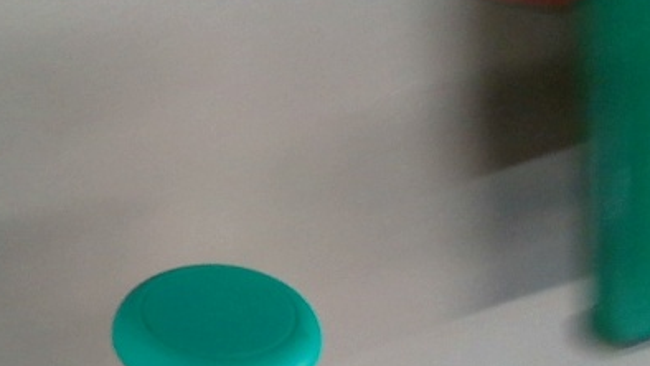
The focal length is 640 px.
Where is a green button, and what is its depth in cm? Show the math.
Location: (215, 335)
Endpoints: (113, 337), (320, 337)
Size in pixels = 320 - 113 = 207 px
Physical size ~ 3.8 cm
Depth = focal length * physical size / size in pixels = 640 * 3.8 / 207 = 11.7 cm
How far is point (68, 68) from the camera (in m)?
0.229
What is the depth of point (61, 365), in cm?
28.3
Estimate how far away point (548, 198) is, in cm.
28.7
